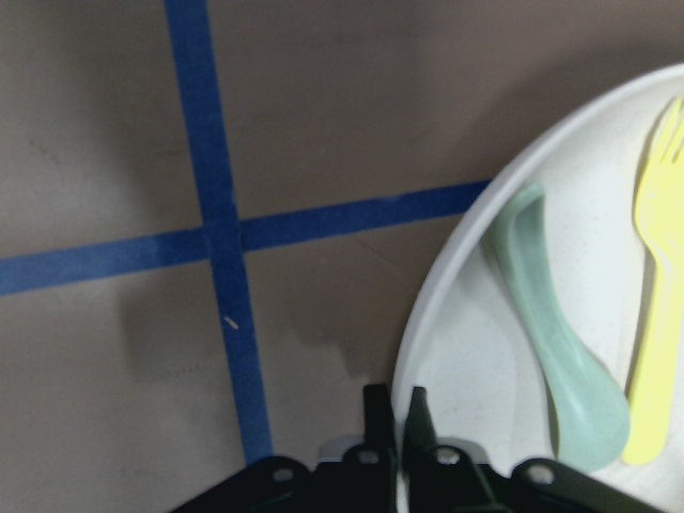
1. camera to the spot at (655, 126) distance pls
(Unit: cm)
17.3 cm.
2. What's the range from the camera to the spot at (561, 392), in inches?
7.4 in.
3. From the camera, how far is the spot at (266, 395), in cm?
18.3 cm.
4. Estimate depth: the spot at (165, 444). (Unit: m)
0.177 m.
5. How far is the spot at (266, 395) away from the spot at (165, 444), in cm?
3.9 cm.
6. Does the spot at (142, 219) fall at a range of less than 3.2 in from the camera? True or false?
False.
